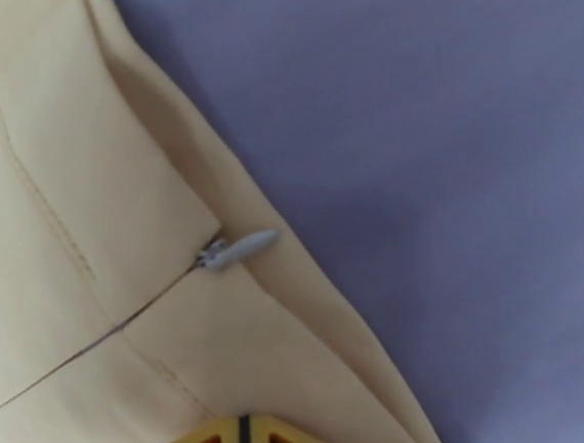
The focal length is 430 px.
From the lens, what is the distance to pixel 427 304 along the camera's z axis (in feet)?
0.283

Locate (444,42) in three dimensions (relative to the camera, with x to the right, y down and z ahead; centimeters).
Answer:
(3.2, -3.6, 7.8)

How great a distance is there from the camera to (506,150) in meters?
0.079

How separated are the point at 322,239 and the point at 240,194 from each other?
0.063 ft

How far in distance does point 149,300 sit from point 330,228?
45 millimetres

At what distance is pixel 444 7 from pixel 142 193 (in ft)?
0.256

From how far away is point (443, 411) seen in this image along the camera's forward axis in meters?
0.088

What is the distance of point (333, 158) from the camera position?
0.086 metres

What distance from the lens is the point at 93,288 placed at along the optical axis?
0.098 meters

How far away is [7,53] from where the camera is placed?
9.5 cm

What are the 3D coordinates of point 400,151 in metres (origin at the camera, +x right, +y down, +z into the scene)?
(0.022, -0.014, 0.083)

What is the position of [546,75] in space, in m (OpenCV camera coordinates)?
(0.055, -0.031, 0.075)

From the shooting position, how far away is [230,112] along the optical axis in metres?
0.088

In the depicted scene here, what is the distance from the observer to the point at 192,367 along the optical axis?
95 millimetres

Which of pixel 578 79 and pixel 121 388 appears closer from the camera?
pixel 578 79

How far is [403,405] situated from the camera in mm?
88

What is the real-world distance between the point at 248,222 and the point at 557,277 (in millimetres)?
70

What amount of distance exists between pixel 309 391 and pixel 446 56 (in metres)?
0.077

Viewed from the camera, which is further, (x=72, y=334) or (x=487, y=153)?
(x=72, y=334)

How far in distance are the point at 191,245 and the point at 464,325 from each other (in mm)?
62
